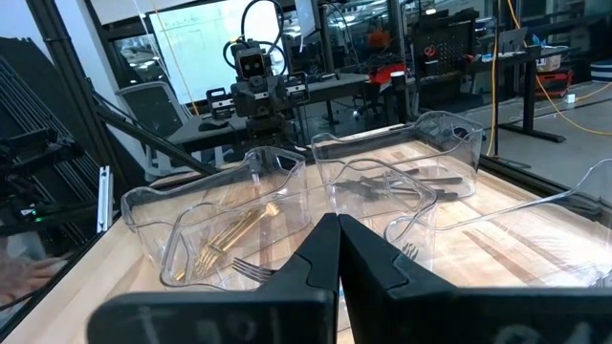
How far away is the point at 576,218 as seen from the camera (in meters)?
0.38

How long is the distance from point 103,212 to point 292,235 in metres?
0.45

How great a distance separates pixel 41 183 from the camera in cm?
231.0

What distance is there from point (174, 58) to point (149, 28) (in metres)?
0.39

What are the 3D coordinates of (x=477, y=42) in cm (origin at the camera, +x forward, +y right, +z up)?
(235.7, 127.0, 98.9)

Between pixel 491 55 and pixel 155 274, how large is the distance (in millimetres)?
2763

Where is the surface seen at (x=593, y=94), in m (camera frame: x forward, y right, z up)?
(3.747, 3.432, 0.944)

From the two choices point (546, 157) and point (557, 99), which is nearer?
point (546, 157)

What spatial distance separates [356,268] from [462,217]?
408mm

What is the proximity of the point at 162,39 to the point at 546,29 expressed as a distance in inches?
191.28

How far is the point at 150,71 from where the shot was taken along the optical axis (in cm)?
332.7

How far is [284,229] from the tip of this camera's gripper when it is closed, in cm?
39.3

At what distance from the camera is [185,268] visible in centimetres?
44.2

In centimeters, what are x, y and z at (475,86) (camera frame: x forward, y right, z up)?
(321.0, 170.7, 88.6)

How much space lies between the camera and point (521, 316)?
3.5 centimetres

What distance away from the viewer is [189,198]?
0.71m

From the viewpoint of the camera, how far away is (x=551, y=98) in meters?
3.67

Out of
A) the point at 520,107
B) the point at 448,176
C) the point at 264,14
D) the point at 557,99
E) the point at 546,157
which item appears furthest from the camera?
the point at 557,99

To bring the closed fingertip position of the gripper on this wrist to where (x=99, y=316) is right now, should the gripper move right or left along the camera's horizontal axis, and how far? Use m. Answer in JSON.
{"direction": "left", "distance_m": 0.035}

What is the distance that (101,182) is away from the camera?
68.2cm

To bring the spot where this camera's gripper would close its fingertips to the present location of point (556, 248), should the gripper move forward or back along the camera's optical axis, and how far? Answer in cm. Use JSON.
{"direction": "forward", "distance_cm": 22.9}

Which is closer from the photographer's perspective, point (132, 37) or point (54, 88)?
point (54, 88)

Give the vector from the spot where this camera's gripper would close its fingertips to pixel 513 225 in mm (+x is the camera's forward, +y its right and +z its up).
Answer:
(281, 244, -51)

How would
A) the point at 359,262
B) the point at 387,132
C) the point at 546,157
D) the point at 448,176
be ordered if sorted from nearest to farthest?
the point at 359,262 < the point at 448,176 < the point at 387,132 < the point at 546,157

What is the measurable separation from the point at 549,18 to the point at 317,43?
4427 millimetres

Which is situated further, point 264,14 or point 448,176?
point 264,14

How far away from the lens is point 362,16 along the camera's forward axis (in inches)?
136.40
